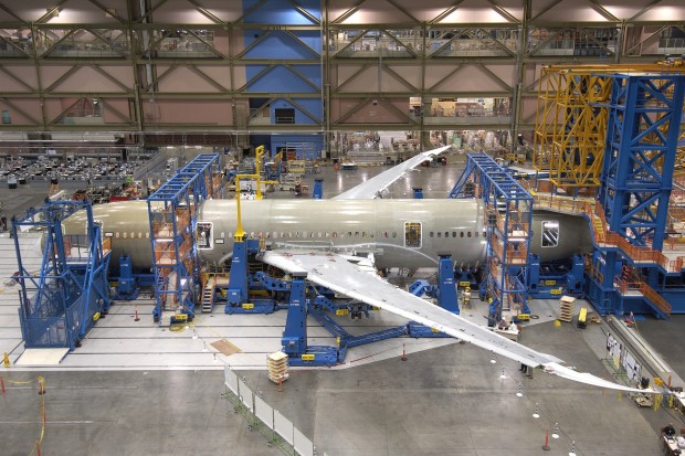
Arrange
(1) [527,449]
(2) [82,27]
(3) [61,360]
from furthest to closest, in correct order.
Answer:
(2) [82,27]
(3) [61,360]
(1) [527,449]

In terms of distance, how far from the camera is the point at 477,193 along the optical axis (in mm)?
36750

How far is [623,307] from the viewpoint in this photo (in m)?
31.0

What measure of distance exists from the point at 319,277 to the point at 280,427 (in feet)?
26.2

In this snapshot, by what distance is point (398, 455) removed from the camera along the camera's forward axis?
2070 centimetres

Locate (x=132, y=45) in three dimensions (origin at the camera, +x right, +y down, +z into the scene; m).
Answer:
(-22.51, -19.50, 65.44)

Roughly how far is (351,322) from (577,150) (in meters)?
17.5

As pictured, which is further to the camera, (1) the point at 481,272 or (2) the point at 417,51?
(2) the point at 417,51

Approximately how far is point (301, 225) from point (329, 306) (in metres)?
5.89

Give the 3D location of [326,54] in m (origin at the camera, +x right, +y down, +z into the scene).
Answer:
(-1.72, -18.66, 65.81)

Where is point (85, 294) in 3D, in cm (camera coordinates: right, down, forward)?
(-1233, 318, 2936)

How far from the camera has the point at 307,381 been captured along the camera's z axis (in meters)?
25.1

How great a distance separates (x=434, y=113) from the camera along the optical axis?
74125 mm

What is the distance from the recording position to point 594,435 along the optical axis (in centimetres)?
2177

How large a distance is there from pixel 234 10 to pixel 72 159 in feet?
79.1

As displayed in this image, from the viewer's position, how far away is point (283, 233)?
32.9 meters

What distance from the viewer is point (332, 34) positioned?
66.2 metres

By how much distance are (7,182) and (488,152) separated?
5063 centimetres

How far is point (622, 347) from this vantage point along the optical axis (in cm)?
2591

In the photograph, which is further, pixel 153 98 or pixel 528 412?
pixel 153 98

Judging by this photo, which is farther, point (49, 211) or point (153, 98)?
point (153, 98)

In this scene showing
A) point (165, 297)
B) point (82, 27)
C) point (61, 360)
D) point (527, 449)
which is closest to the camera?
point (527, 449)

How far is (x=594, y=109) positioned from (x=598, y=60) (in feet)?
120
